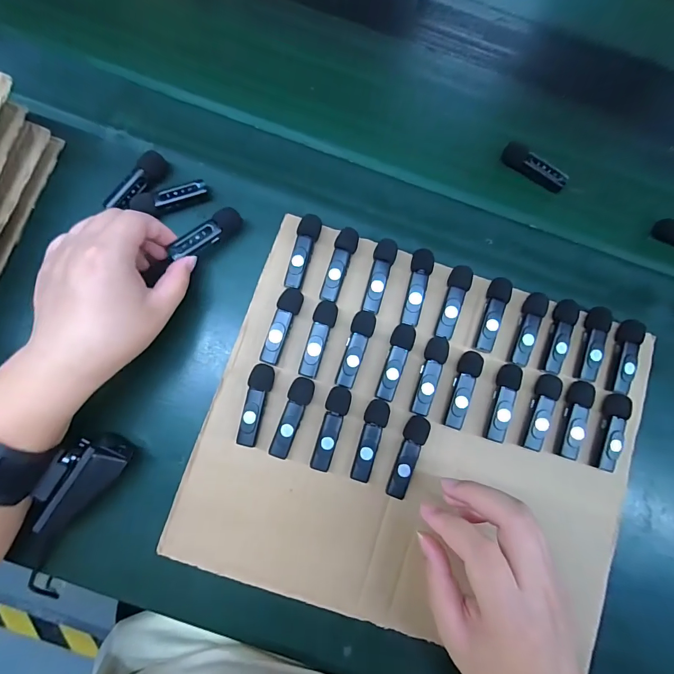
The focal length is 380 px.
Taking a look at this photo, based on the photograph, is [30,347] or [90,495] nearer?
[30,347]

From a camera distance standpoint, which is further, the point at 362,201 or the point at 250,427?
the point at 362,201

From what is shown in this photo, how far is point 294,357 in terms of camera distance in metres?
0.32

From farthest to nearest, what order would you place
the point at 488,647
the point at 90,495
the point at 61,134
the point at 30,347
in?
the point at 61,134 > the point at 90,495 > the point at 30,347 > the point at 488,647

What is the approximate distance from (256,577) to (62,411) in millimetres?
187

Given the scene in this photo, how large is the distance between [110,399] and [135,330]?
0.08 m

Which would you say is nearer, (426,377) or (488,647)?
(488,647)

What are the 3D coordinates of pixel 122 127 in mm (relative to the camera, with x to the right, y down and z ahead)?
(-193, -189, 338)

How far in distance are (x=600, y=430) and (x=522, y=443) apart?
2.73 inches

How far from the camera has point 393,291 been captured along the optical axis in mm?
326

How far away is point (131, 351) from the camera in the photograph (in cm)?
26.4

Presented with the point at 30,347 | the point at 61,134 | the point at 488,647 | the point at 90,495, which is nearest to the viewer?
the point at 488,647

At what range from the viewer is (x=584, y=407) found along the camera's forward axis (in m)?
0.31

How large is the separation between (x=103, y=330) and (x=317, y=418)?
0.17 meters

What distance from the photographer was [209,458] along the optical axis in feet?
0.99

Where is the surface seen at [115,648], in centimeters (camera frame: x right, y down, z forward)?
(-19.0, 26.7, 32.2)

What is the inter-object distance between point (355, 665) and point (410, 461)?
0.16m

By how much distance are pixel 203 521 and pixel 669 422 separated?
0.40 m

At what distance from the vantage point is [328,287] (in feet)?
1.03

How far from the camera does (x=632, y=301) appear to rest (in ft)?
1.14

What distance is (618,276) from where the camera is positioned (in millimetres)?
352

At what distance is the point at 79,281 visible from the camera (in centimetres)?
23.2

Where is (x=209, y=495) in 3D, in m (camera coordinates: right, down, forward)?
(-0.101, 0.126, 0.298)
